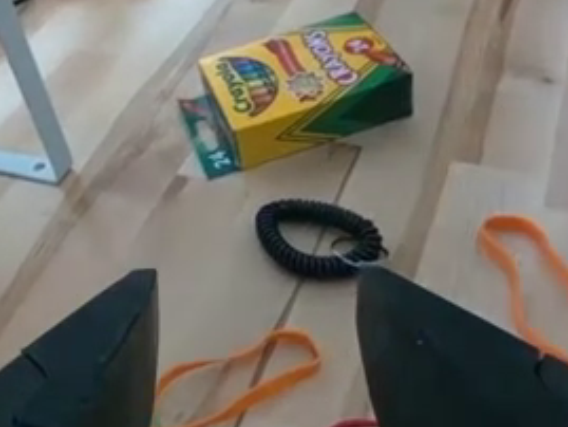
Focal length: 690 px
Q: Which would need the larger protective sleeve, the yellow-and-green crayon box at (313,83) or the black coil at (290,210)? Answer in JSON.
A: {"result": "the yellow-and-green crayon box"}
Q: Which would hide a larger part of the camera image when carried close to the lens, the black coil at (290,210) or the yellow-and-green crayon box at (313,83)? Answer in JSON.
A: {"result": "the yellow-and-green crayon box"}
